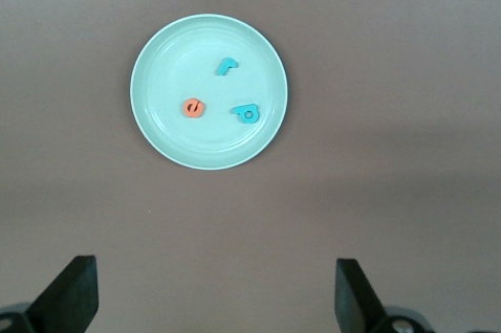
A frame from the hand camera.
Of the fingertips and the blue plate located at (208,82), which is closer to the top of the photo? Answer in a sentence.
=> The blue plate located at (208,82) is closer to the top edge than the fingertips.
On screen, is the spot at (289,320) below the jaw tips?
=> Yes.
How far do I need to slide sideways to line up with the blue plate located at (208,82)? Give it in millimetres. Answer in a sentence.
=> Lining my fingers up with the blue plate located at (208,82) takes a sideways move of 36 millimeters left.
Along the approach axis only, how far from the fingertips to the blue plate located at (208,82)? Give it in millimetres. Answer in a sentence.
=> In the pointing direction, the distance still to close between the jaws and the blue plate located at (208,82) is 377 millimeters.
